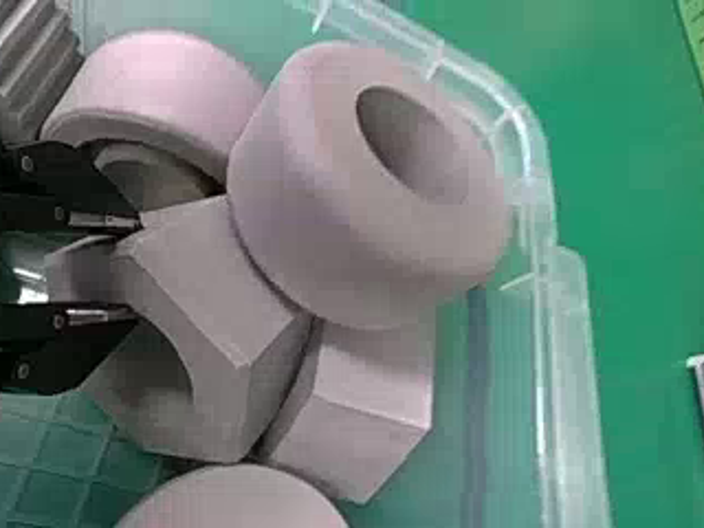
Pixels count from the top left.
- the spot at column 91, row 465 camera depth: 8 inches
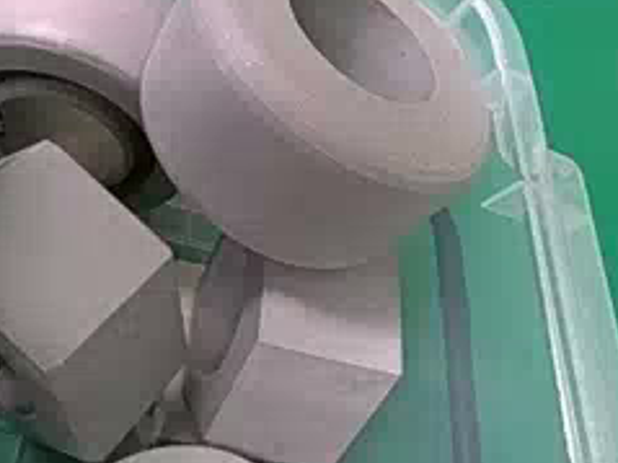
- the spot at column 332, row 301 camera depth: 7 inches
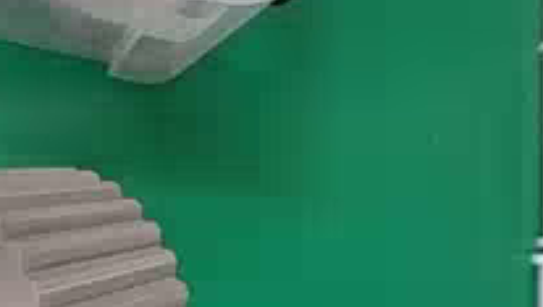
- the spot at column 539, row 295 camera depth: 18 inches
